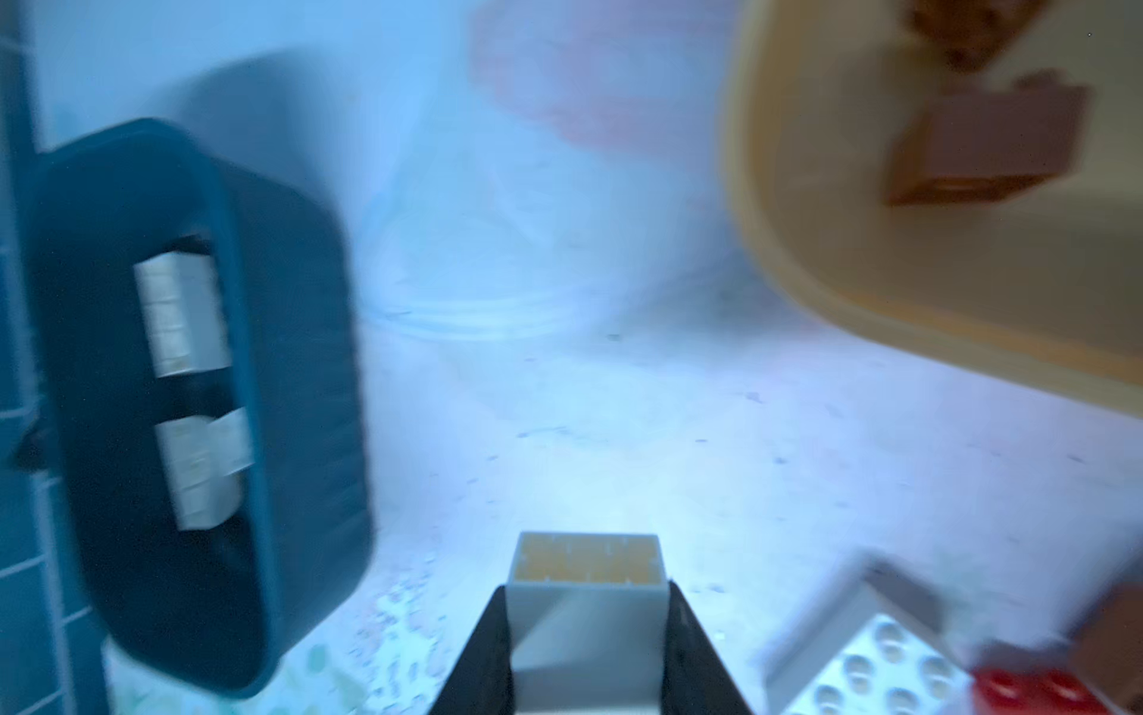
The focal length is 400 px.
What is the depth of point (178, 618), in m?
0.224
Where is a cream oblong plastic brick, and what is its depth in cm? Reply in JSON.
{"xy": [585, 589], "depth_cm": 7.3}
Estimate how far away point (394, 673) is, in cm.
24.1
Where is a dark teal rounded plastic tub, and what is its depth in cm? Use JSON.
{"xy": [204, 602], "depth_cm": 23.5}
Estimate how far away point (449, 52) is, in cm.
19.1
